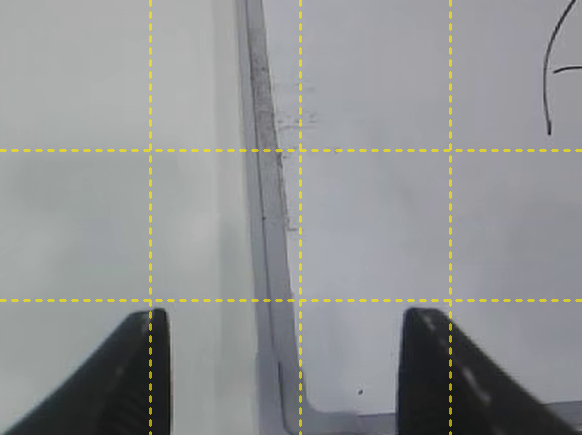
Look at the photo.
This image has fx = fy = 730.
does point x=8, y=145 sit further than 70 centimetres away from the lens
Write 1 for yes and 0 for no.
0

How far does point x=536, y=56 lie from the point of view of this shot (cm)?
The depth is 43.5 centimetres.

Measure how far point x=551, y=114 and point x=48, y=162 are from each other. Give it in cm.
About 27.9 centimetres.

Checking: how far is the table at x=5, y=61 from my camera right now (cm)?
Its depth is about 43.7 centimetres.

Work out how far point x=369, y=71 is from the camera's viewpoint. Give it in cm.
42.6 centimetres, roughly.

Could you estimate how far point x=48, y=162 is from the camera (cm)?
It's roughly 39.2 centimetres from the lens.

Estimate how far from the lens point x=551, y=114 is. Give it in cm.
Roughly 40.8 centimetres from the viewpoint.

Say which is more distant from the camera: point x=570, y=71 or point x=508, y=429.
Point x=570, y=71 is more distant.

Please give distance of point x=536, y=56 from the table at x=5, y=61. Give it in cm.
About 32.1 centimetres.

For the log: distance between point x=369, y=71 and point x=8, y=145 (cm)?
I get 21.0 centimetres.

